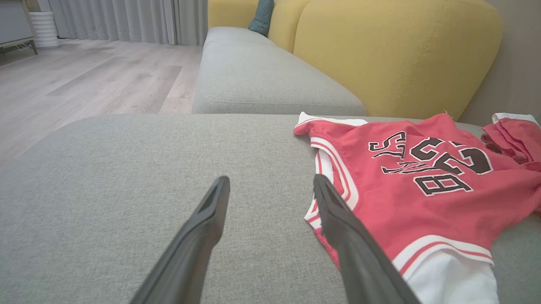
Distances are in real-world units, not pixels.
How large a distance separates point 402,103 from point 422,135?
350mm

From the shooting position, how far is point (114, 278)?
15.3 centimetres

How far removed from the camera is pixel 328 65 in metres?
1.052

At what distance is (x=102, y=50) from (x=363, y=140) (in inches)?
125.42

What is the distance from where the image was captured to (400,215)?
0.647 ft

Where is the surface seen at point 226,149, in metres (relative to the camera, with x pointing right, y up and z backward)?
(-0.062, 0.003, -0.305)

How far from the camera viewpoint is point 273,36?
2018 mm

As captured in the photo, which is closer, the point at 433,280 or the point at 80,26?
the point at 433,280

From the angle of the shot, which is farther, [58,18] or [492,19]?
[58,18]

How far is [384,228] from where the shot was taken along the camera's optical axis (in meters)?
0.189

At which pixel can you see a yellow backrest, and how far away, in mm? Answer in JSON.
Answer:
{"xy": [397, 54], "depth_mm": 648}

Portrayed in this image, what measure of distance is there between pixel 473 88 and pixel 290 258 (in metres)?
0.856

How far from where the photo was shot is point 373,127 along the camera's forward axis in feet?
1.210

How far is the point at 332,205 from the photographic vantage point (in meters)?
0.082

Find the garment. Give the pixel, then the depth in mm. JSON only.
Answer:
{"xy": [427, 193], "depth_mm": 235}

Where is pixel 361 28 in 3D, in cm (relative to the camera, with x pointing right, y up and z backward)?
(34.5, 46.8, -81.8)

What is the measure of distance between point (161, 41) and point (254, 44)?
254.2 centimetres

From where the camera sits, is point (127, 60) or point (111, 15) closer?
point (127, 60)

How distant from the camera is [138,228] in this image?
0.615 ft
